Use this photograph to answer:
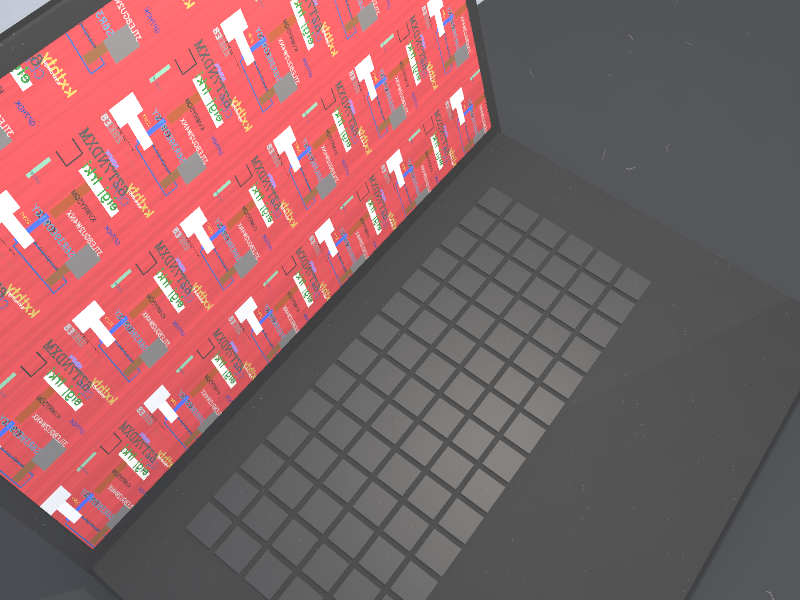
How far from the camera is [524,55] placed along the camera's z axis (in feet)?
1.855

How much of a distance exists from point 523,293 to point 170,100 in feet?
0.732

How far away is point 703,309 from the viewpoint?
17.74 inches

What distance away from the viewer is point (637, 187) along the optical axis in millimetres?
508

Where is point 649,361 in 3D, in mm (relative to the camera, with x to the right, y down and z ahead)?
(136, 34, 433)

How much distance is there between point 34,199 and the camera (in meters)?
0.290

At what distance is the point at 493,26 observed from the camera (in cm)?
58.0

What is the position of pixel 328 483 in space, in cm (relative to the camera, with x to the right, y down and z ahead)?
(-3.5, 9.1, 39.5)

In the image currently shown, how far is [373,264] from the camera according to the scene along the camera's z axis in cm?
45.9

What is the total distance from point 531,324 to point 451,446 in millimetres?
85

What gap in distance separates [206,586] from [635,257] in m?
0.294

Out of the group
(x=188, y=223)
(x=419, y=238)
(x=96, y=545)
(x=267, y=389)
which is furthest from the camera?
(x=419, y=238)

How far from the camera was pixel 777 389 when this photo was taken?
42.7cm

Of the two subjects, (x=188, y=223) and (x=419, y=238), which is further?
(x=419, y=238)

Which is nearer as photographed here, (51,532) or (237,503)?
(51,532)

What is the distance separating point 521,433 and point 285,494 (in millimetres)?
123

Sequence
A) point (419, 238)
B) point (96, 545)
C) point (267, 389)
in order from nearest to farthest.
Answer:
point (96, 545), point (267, 389), point (419, 238)

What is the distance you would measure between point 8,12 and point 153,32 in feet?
4.521

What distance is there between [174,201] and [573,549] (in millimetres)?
245

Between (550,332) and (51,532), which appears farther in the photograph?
(550,332)

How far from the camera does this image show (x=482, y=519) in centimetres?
38.8

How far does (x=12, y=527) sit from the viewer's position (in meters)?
0.393

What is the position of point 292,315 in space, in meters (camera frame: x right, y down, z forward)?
(-0.057, 0.008, 0.420)
